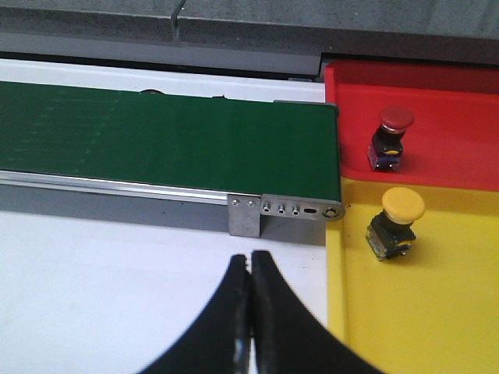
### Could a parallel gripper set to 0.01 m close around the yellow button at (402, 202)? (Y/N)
N.

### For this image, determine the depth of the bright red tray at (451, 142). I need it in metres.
It's about 0.517 m away.

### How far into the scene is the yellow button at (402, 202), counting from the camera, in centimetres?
Maybe 35.1 cm.

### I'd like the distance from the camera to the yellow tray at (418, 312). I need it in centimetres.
About 35.9 cm from the camera.

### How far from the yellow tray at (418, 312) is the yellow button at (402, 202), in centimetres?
~10.3 cm

